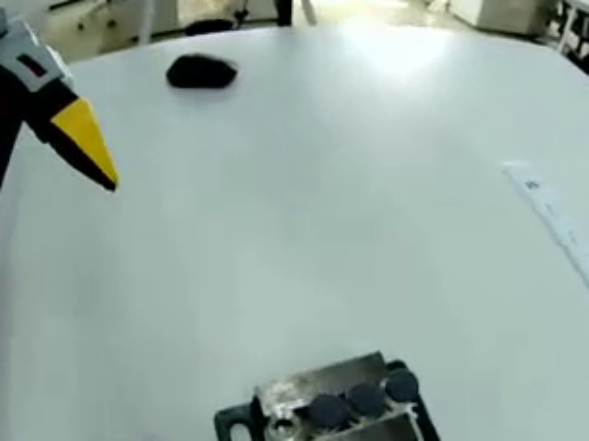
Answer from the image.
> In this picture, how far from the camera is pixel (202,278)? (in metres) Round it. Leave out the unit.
0.31
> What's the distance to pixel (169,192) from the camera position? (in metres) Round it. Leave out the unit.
0.38
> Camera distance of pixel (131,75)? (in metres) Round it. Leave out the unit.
0.55
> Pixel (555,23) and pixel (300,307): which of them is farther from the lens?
pixel (555,23)
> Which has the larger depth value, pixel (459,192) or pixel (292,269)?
pixel (459,192)
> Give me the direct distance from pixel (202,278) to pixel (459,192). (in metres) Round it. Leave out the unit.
0.28
